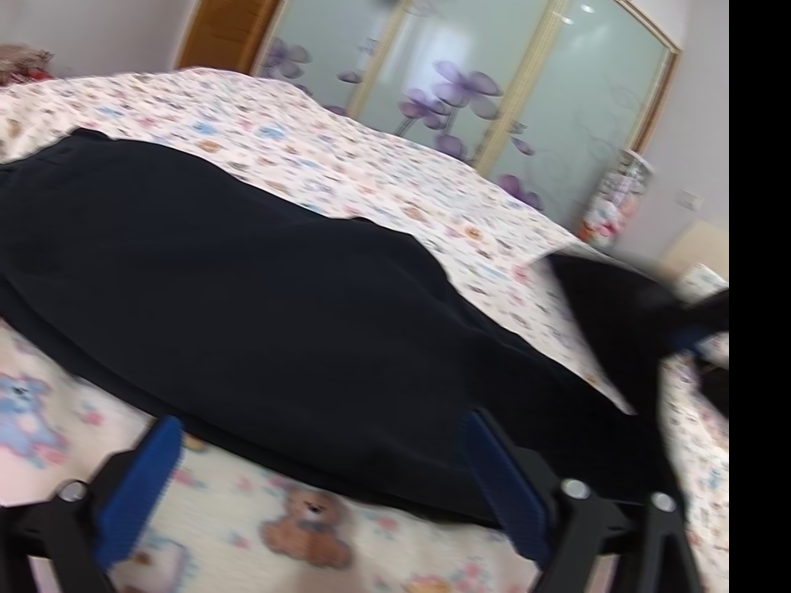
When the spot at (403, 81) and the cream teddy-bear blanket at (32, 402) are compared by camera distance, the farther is the spot at (403, 81).
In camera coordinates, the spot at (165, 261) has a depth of 176 mm.
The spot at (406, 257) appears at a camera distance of 299 mm.
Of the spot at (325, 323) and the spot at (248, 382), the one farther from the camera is the spot at (325, 323).
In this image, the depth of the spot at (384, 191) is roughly 553 mm.
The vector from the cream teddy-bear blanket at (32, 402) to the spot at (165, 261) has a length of 109 mm.
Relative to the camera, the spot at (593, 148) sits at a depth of 1830 mm.
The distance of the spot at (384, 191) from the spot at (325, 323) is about 396 mm.
